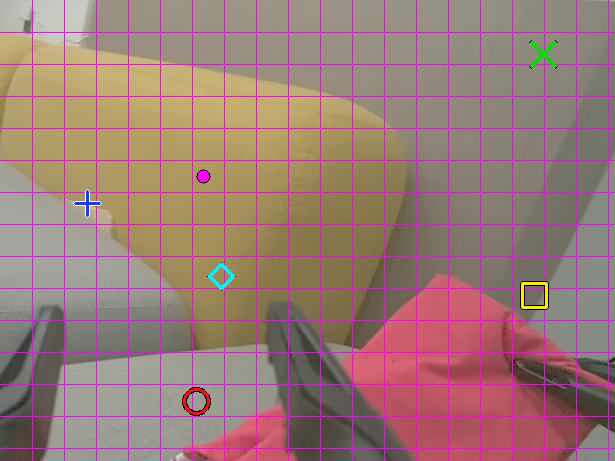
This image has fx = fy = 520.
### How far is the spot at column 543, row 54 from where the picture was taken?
0.873 metres.

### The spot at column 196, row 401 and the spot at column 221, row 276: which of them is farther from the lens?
The spot at column 221, row 276.

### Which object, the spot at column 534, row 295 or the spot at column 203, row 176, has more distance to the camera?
The spot at column 534, row 295.

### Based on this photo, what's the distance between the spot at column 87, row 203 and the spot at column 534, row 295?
0.878 metres.

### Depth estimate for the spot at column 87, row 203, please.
1.060 metres.

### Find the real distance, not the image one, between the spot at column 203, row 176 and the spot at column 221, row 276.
0.168 metres.

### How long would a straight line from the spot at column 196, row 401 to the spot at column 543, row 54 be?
0.729 metres.

